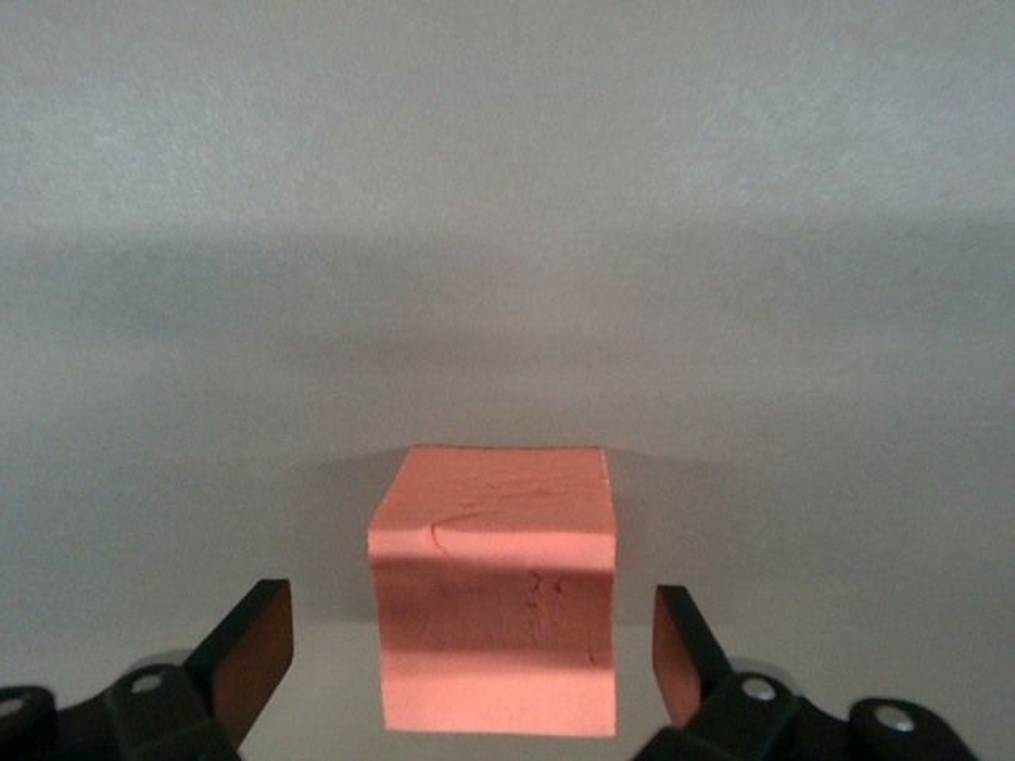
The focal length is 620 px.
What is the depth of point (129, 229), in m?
0.187
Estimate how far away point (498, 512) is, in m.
0.154
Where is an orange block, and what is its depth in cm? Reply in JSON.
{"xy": [494, 611], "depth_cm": 14.8}
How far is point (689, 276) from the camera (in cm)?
18.0
